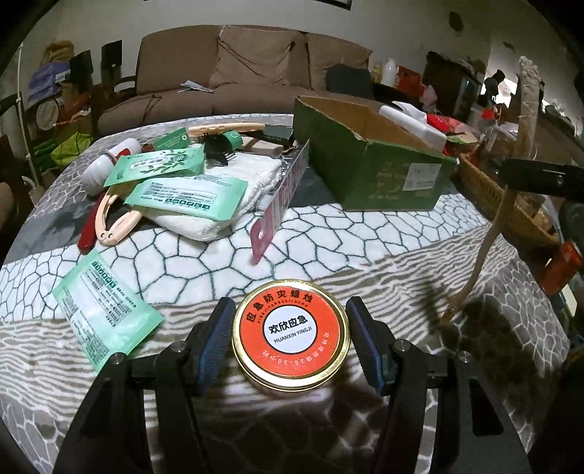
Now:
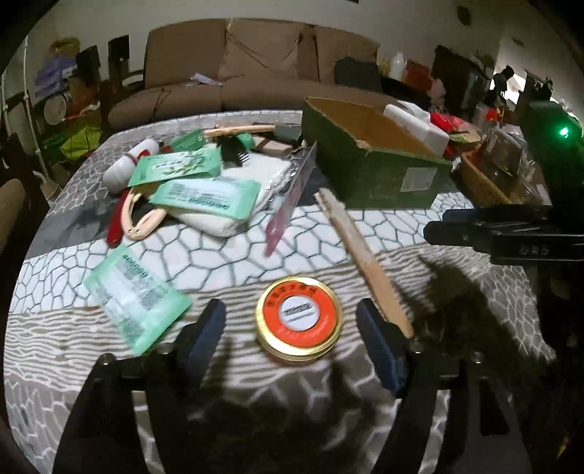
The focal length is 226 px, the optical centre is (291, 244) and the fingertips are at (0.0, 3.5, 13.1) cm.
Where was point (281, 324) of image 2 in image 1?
[266, 344]
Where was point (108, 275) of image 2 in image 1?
[77, 284]
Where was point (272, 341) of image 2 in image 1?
[254, 368]
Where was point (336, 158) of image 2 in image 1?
[330, 156]
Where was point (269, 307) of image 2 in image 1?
[249, 323]
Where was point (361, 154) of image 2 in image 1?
[360, 148]
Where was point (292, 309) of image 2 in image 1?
[281, 324]
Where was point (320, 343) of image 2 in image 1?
[319, 370]
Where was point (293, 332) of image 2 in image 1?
[283, 355]
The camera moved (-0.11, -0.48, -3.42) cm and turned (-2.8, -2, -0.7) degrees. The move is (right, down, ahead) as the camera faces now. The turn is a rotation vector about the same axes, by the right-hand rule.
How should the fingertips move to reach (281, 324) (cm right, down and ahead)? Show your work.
In image 1: (266, 344)
Lens distortion: too large to triangulate
Depth ~ 13.9 cm
Right of the camera ~ -0.6 cm
Down from the camera ~ 5.1 cm
Offset = (right, down, depth) - fingertips = (-0.6, 5.1, 13.9) - (0.0, 3.5, 13.1) = (-0.6, 1.6, 0.8) cm
Between the fingers? maybe
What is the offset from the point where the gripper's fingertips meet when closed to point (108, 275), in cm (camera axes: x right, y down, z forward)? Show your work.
In image 1: (77, 284)
Lens distortion: too large to triangulate
Depth ~ 17.0 cm
Right of the camera ~ -18.3 cm
Down from the camera ~ 3.1 cm
Offset = (right, down, depth) - fingertips = (-18.3, 3.1, 17.0) - (0.0, 3.5, 13.1) = (-18.3, -0.4, 3.9) cm
Between the fingers? no
